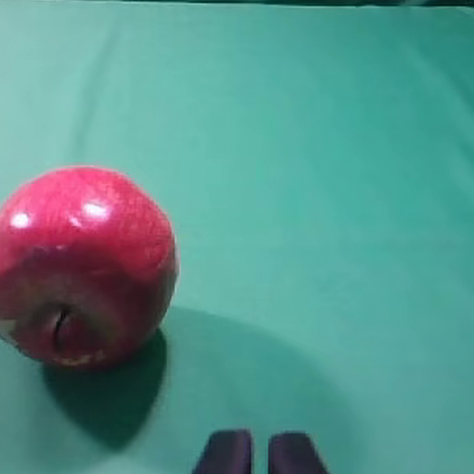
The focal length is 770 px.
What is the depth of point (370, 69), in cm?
56.1
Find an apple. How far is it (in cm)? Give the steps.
Location: (80, 265)
Edge pixels: (62, 364), (94, 168)
Size in pixels = sqrt((94 - 62)^2 + (364 - 168)^2) = 199 px
True size: about 7.8 cm
Distance = focal length * true size / size in pixels = 770 * 7.8 / 199 = 30.2 cm
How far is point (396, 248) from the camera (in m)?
0.389
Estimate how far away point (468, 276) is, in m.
0.372
